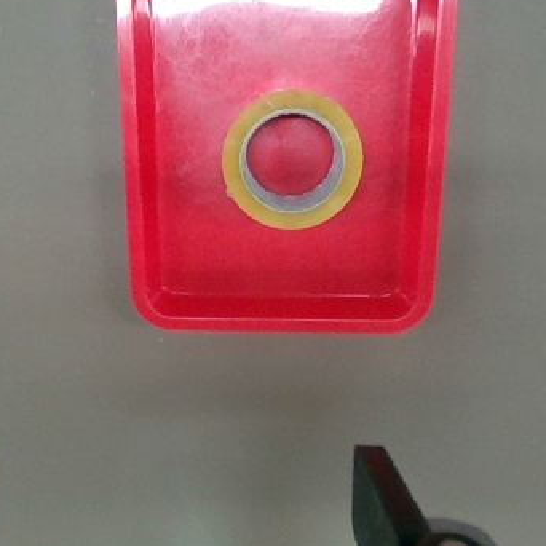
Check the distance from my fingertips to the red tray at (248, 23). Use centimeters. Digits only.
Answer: 41.7
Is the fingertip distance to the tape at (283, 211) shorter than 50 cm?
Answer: yes
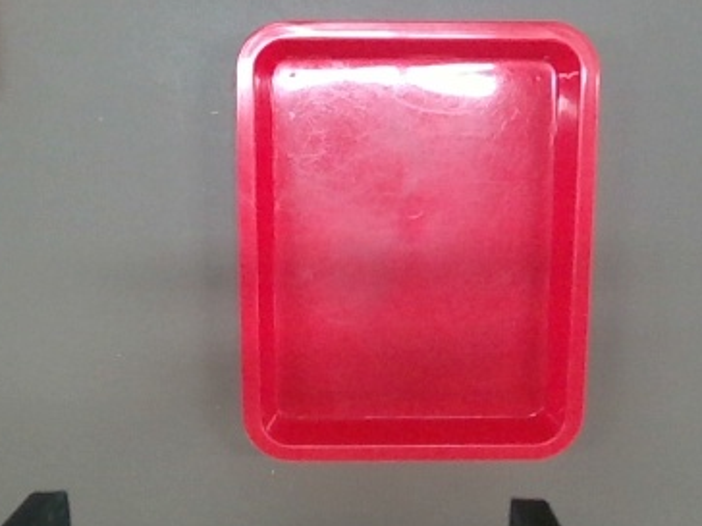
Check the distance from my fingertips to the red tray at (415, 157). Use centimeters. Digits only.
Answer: 43.4
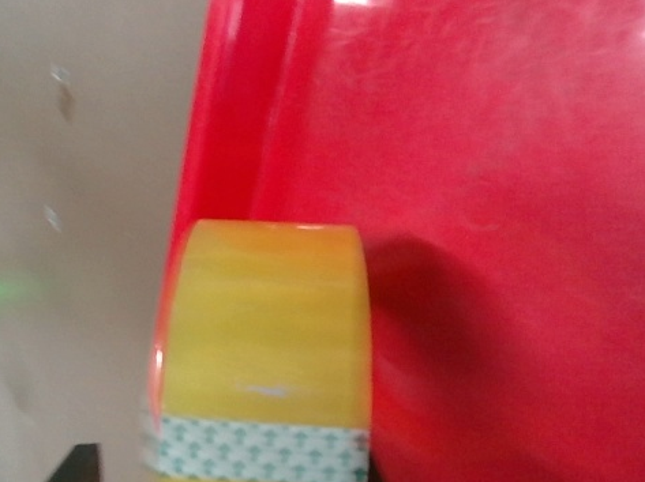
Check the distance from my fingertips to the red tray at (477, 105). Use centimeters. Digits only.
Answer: 13.9
